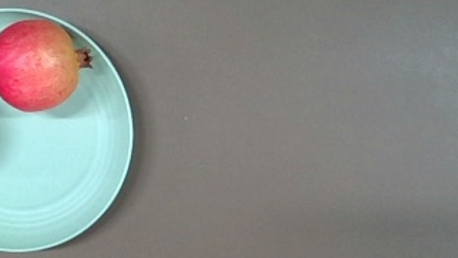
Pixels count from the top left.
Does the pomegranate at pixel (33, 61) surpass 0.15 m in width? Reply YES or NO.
NO

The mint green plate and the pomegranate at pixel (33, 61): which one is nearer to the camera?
pomegranate

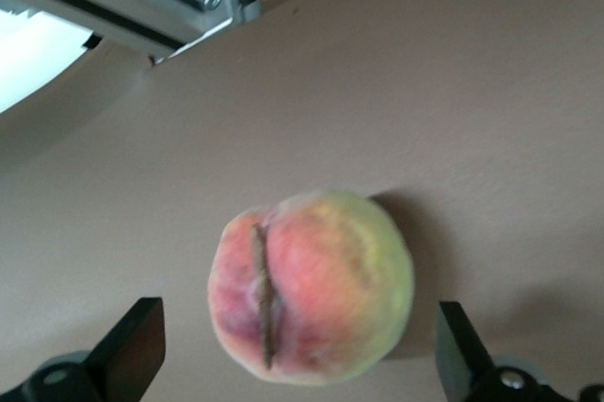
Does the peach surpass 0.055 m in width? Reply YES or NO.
YES

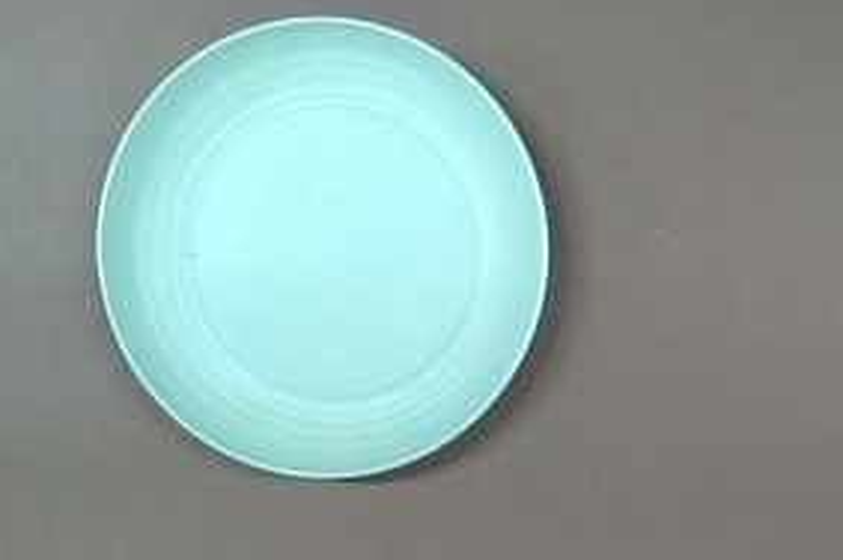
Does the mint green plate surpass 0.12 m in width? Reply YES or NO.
YES

